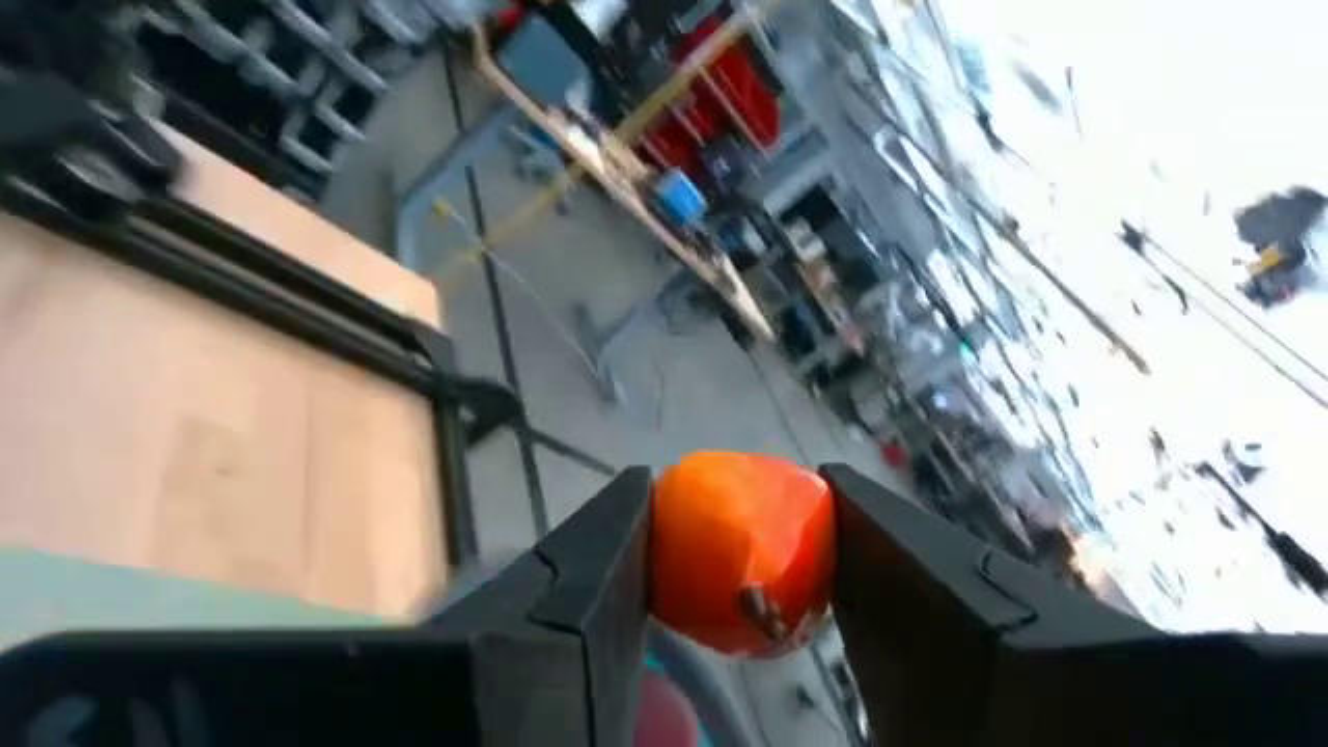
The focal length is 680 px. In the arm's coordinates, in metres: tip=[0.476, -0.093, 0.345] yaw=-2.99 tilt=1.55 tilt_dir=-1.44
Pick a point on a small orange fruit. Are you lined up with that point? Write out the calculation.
Small orange fruit: pixel (739, 505)
Going straight down, the gripper lands: below the picture
Gap right in the picture: about -0.008 m
Gap up in the picture: about -0.019 m (measured parallel to the ground, though from here the point appears above the landing spot)
Picture right, in the arm's axes = (cos(yaw), sin(yaw)) = (cos(-2.99), sin(-2.99)) = (-0.989, -0.151)
Picture up, in the arm's axes = (-sin(yaw), cos(yaw)) = (0.151, -0.989)
Move = gap right * picture right + gap up * picture up = -0.008 * (-0.989, -0.151) + (-0.019) * (0.151, -0.989) = (0.005, 0.020) m
Goal = tip + move = (0.476, -0.093) + (0.005, 0.020) = (0.481, -0.073) m
Distance to move = sqrt(0.005^2 + 0.020^2) = 0.021 m
Lined up (within 0.02 m)? 0.021 >= 0.02, so no
